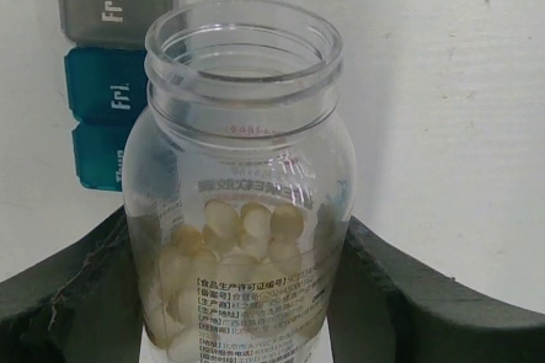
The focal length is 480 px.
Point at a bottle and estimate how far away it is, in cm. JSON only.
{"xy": [239, 164], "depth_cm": 8.2}
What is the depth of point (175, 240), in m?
0.09
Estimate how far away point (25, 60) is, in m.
0.20
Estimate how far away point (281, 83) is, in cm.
7.3
